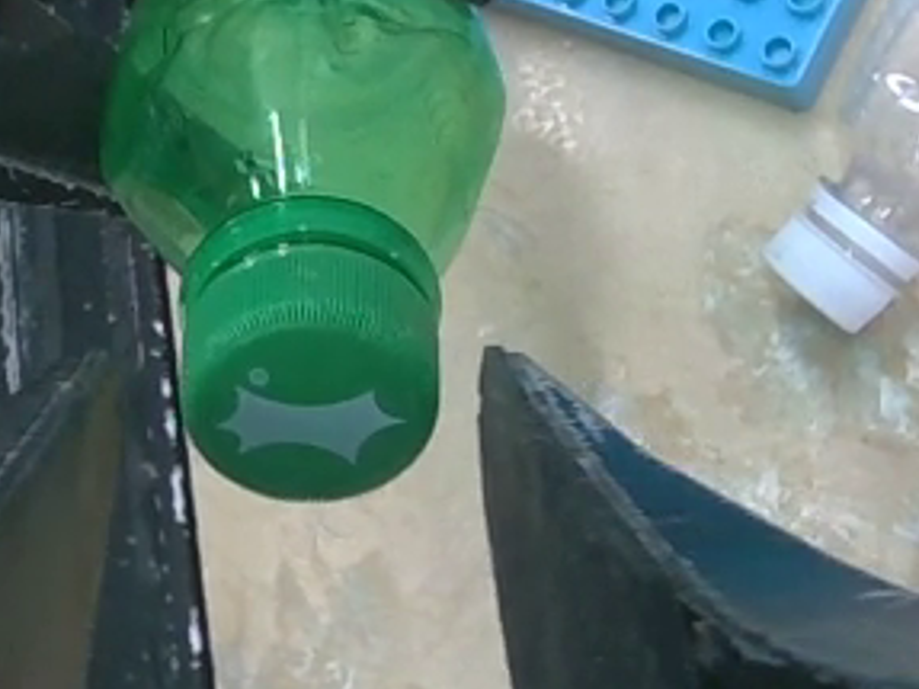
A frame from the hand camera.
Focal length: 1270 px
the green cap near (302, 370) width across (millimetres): 28
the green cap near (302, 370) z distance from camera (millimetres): 136
